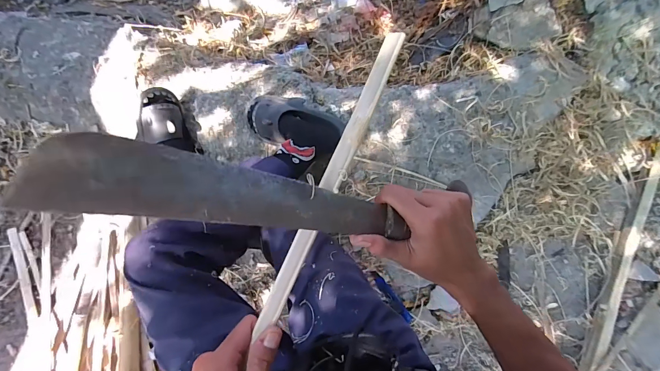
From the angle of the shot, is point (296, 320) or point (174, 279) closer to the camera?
point (174, 279)

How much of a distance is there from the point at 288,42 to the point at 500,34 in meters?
0.75

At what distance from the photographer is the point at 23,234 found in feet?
3.28

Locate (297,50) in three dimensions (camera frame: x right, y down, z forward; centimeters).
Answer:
(-12.1, -50.4, 123.4)

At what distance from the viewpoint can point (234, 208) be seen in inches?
9.22

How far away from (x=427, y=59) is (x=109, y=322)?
1.27m

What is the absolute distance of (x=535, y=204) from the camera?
0.95 meters

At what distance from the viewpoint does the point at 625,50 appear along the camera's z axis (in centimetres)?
105.9

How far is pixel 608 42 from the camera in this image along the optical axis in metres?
1.04

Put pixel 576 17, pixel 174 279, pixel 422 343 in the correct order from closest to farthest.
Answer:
pixel 174 279 → pixel 422 343 → pixel 576 17

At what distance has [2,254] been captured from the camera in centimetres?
100.2

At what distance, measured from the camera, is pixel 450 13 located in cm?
118.9

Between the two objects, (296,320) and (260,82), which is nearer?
(296,320)

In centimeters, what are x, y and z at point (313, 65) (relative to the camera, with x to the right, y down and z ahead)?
(-6.0, -42.9, 118.5)

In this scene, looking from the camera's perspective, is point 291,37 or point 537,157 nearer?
point 537,157

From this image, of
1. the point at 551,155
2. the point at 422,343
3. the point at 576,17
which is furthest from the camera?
the point at 576,17

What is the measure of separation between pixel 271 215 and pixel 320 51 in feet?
3.68

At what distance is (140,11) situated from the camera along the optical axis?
1427 mm

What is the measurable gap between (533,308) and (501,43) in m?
0.83

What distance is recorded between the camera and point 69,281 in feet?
3.12

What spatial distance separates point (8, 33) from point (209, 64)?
2.291 feet

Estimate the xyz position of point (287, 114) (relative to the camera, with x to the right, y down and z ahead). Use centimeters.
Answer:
(-11.3, -19.0, 89.0)

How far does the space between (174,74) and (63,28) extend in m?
0.47
